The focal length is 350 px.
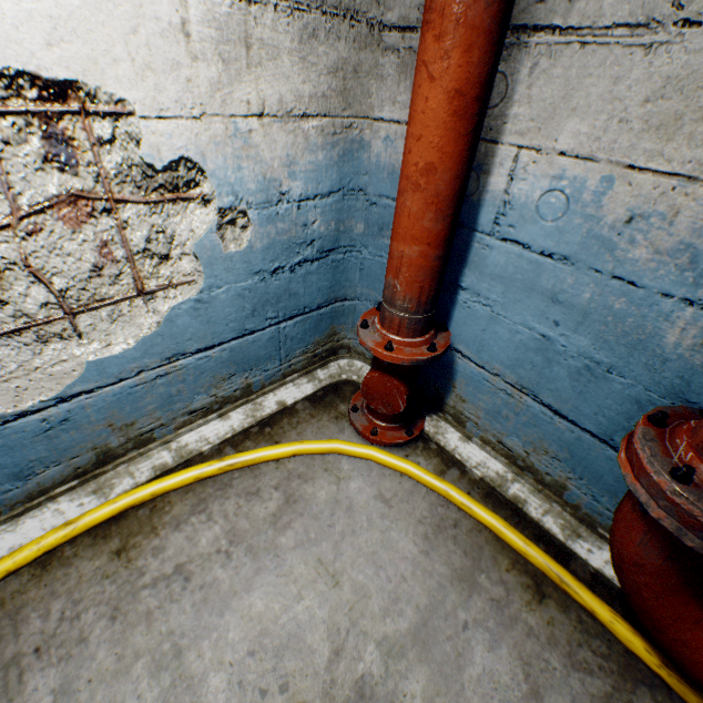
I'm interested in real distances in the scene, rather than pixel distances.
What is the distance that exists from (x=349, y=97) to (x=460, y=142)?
695mm

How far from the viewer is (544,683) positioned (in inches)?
52.9

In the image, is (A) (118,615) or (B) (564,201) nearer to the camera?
(B) (564,201)

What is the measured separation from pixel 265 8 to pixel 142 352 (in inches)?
54.8

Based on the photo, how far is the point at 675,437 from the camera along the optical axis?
1062 mm

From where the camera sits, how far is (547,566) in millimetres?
1624

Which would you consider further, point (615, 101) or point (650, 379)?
point (650, 379)

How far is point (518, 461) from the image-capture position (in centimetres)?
188

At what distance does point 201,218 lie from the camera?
1454 millimetres

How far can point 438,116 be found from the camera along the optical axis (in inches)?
47.1

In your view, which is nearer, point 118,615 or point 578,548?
point 118,615

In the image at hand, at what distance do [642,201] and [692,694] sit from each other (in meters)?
1.78

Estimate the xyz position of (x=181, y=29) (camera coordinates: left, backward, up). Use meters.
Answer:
(0.54, -1.12, 1.02)

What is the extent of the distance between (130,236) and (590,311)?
1756 mm

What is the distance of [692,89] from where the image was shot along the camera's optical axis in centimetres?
97

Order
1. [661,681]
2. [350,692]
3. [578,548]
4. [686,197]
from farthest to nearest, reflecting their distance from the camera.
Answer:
[578,548] > [661,681] > [350,692] > [686,197]

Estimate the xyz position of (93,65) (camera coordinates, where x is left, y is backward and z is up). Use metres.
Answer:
(0.75, -1.04, 0.83)

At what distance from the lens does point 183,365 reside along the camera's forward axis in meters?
1.75

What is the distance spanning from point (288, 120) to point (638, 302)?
152cm

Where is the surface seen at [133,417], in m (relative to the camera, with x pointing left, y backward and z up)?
(1.05, -1.70, -0.32)

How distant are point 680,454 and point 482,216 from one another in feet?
3.57

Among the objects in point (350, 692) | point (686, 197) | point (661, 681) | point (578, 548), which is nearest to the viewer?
point (686, 197)

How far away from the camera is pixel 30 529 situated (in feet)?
5.14
